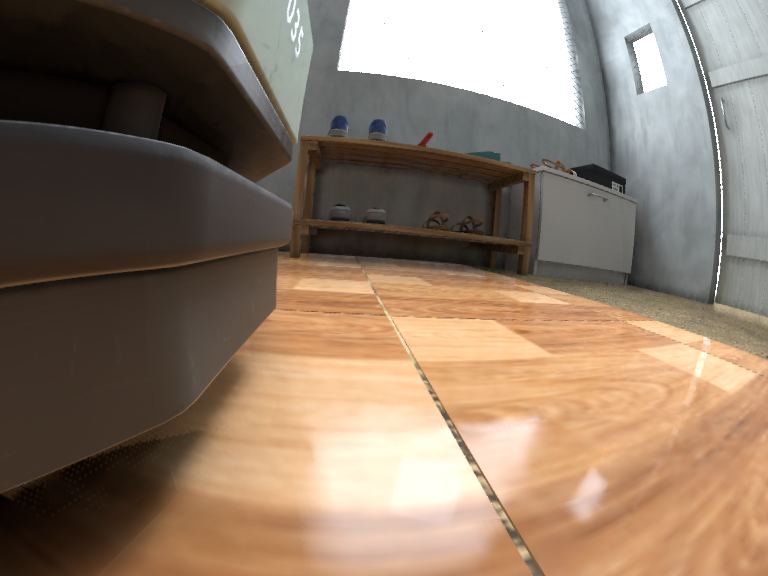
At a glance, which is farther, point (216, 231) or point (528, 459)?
point (528, 459)

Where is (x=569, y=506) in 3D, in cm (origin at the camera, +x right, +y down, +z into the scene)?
(6.8, 8.0, 7.7)

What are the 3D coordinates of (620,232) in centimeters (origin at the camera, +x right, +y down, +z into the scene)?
(128.0, -30.0, 128.8)

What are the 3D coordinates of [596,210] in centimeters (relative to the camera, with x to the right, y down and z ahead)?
(107.0, -39.0, 124.5)

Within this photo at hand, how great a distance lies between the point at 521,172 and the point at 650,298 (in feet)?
2.385

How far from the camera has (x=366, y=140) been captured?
1008 millimetres

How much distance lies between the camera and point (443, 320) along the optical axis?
347 mm

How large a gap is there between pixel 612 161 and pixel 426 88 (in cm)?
132.2

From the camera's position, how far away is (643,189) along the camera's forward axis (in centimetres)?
127.5

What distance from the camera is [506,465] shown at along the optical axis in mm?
106

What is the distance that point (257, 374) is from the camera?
17.2cm

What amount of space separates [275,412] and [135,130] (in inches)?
5.24

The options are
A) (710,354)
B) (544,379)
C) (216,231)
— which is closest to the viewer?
(216,231)

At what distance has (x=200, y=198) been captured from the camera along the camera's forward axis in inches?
2.42

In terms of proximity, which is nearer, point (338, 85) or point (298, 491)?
point (298, 491)

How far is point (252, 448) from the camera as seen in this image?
0.345 ft

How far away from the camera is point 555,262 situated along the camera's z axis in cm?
129.0

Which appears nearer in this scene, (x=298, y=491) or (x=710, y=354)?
(x=298, y=491)

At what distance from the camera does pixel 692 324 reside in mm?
411

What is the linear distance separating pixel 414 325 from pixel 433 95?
146.1 cm

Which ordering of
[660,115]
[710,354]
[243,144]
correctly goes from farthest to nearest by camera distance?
[660,115] > [710,354] > [243,144]

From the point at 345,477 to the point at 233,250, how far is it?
9.0 cm
